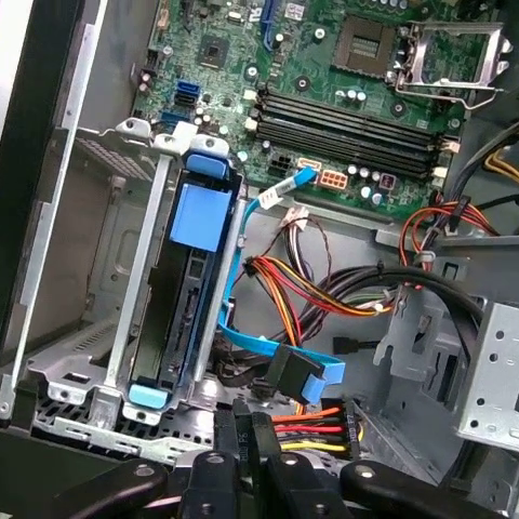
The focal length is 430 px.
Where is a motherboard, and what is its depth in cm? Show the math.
Position in the image: (289, 80)
Edge pixels: (148, 49), (464, 116)
Span in pixels = √((464 − 148)² + (116 − 49)²) = 323 px
Physical span ≈ 24.4 cm
Depth = focal length × physical span ÷ span in pixels = 430 × 24.4 ÷ 323 = 32.5 cm
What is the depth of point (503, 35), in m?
0.30
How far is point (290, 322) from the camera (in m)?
0.28
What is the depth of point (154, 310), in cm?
19.5
